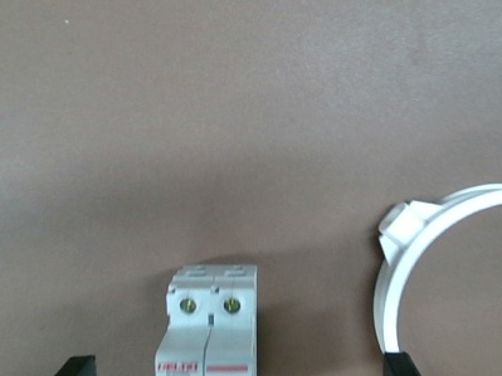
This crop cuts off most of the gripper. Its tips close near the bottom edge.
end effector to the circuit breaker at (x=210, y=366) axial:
1.2 centimeters.
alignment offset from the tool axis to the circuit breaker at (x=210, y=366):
1.1 centimeters to the left, then 0.7 centimeters down.
